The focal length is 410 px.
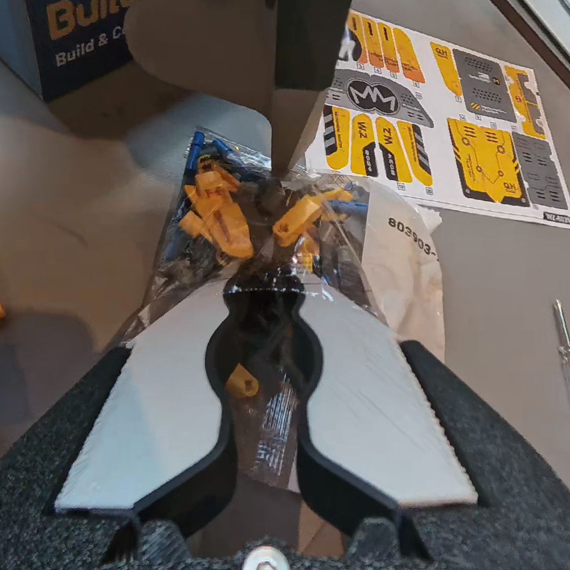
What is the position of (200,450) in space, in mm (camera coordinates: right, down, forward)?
(-15, 29, 69)

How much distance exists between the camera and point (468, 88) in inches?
11.01

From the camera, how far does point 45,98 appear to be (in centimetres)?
16.2

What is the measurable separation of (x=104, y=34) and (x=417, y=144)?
6.50 inches

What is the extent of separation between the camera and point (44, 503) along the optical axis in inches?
2.36

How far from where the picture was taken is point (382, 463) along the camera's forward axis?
69 millimetres

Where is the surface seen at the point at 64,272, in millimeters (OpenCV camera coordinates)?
(-79, -4, 146)

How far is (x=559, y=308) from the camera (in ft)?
0.77

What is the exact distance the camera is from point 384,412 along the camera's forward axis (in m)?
0.08

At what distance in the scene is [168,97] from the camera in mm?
189

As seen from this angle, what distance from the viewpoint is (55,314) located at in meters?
0.14

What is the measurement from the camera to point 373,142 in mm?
229

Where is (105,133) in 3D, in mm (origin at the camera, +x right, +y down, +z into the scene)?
(-74, -61, 171)
